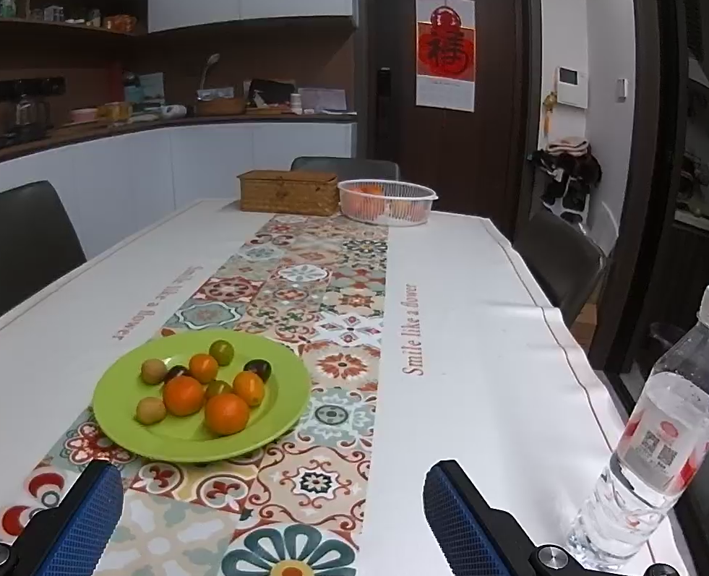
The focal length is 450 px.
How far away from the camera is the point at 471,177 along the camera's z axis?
2.454 m

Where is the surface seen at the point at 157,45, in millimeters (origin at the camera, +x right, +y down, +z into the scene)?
(-1019, -1401, 2063)

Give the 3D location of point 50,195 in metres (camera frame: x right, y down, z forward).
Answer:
(-0.890, -0.308, 1.096)

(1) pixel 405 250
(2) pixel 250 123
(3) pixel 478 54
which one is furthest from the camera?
(3) pixel 478 54

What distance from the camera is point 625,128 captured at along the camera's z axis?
1646 mm

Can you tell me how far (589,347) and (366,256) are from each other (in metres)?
1.624

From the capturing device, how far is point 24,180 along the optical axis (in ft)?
3.464

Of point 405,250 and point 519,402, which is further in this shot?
point 405,250

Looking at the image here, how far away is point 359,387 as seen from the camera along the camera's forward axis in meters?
0.467

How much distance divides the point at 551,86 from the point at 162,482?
2.464 m

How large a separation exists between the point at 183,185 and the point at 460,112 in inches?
60.75

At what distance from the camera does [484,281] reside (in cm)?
79.1

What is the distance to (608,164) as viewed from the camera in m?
1.848

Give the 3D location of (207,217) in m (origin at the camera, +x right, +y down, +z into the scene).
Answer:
(-0.377, -0.191, 1.109)

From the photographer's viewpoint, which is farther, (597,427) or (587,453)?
(597,427)

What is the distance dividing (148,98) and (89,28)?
2.299ft

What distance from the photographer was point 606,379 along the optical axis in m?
1.906

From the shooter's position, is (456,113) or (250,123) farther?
(456,113)

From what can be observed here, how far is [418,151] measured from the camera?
7.964ft

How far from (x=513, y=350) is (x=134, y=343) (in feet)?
1.620

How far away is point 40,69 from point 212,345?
186.1cm

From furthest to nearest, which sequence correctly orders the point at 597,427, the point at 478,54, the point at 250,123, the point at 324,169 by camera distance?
the point at 478,54
the point at 250,123
the point at 324,169
the point at 597,427

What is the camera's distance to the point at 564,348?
0.579 metres
